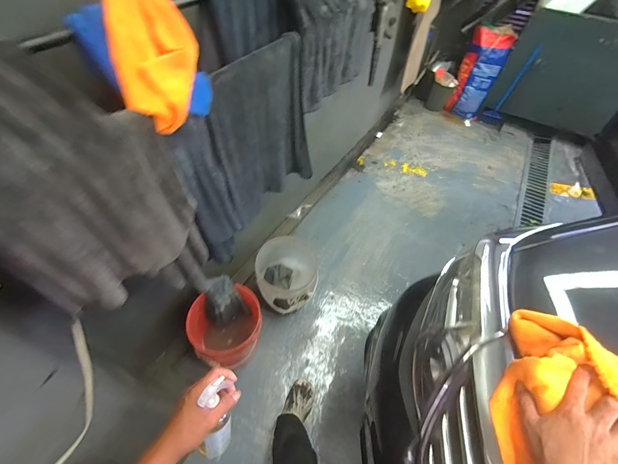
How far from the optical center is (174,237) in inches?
26.43

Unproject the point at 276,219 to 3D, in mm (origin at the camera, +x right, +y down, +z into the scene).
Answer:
(-239, -90, 2037)

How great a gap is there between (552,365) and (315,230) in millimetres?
1731

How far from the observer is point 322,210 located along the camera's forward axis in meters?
2.243

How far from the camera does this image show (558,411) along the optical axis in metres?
0.401

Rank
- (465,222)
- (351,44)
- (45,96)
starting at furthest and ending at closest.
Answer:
(465,222)
(351,44)
(45,96)

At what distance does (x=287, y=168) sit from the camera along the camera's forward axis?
1.114 meters

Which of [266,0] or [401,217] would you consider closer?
[266,0]

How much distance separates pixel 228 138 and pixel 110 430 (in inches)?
32.30

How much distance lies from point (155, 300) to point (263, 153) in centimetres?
71.7

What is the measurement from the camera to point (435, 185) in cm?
260.4

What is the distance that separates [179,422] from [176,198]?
1.429 feet

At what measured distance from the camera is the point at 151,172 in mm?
559

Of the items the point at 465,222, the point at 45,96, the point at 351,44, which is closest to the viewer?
the point at 45,96

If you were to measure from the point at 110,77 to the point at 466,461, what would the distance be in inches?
36.01

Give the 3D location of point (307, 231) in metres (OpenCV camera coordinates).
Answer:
(-0.014, -0.006, 2.093)

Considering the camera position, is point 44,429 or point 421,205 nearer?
point 44,429

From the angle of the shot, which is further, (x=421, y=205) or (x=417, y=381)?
(x=421, y=205)

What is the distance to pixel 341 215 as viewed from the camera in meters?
2.233

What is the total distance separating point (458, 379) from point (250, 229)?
3.855 ft

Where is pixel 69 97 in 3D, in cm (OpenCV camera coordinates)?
(-39.0, -21.9, 45.6)

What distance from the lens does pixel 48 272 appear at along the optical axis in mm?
490

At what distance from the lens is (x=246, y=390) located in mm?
1417
